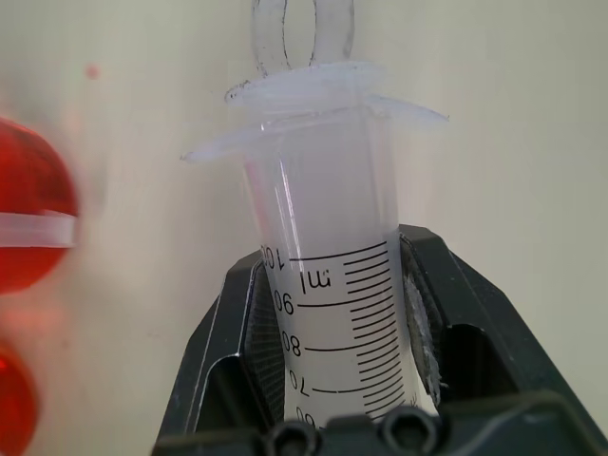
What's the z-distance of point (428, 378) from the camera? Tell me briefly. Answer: Point (428, 378) appears at a camera distance of 0.071 metres.
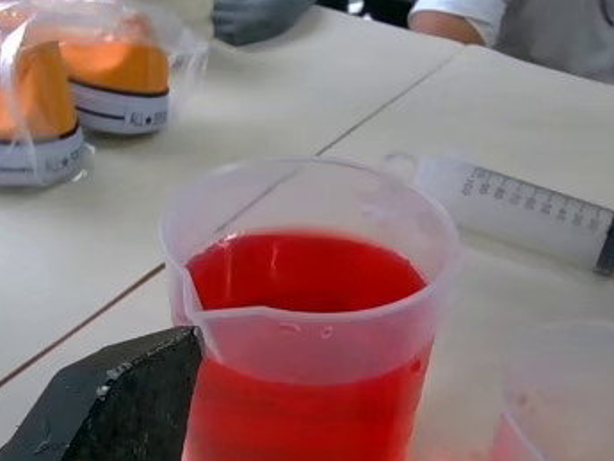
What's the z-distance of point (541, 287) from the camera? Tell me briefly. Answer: Point (541, 287) appears at a camera distance of 0.371 metres.
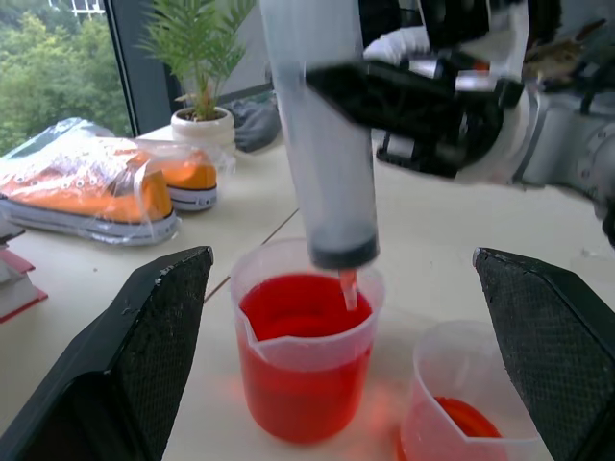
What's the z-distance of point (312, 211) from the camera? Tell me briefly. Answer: Point (312, 211) appears at a camera distance of 0.202 metres.
